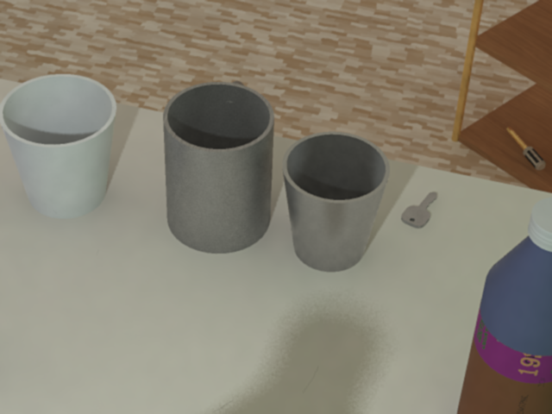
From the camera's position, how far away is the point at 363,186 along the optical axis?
90.4 centimetres

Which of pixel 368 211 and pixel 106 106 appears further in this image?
pixel 106 106

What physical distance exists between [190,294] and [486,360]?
244mm

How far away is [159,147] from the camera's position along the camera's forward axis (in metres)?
1.00

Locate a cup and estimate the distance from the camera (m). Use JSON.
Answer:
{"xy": [333, 177], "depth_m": 0.912}

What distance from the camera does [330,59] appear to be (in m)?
2.30

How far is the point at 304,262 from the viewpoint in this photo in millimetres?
905

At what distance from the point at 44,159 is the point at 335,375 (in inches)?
10.11

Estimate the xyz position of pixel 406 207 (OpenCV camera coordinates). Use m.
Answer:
(0.101, 0.000, 0.954)

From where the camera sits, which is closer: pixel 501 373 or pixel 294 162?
pixel 501 373

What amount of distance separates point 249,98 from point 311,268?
5.19 inches

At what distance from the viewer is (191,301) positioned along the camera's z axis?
87.6cm

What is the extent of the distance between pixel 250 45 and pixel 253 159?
148.9cm

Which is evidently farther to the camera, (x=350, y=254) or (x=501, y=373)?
(x=350, y=254)

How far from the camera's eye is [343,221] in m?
0.85

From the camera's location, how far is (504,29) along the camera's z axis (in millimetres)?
2016

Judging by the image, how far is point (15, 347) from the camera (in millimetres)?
841

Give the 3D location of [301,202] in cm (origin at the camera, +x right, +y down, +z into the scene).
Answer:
(1.8, -0.3, 85.3)
